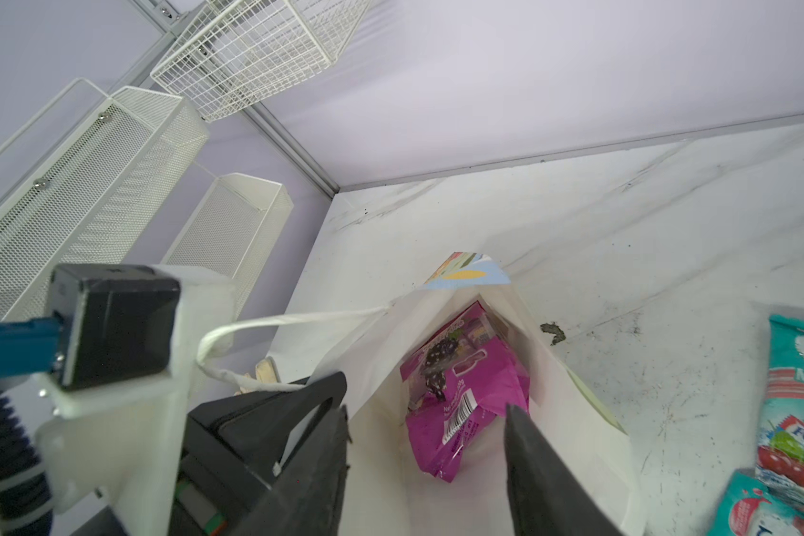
left/right + up/down from the tool axis to the paper bag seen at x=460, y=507 Go 1 inch right and 9 inches down.
How far is the teal packet seen at x=797, y=465 in front of your fingers, counting only the gripper's forward direction? Something like 4 inches.
I'm the arm. In my wrist camera, how far is the teal packet seen at x=797, y=465 above or below where I'm pointing? Target offset 7 inches down.
Tell me the along-axis distance from the gripper's tips to the purple grape packet seen at x=466, y=376. 6 inches or so.
quick check: the purple grape packet seen at x=466, y=376 left or right of the tool tip From what I can see, right.
How much further along its pointing direction must the tool tip go to reach the level of the paper bag? Approximately 4 inches.
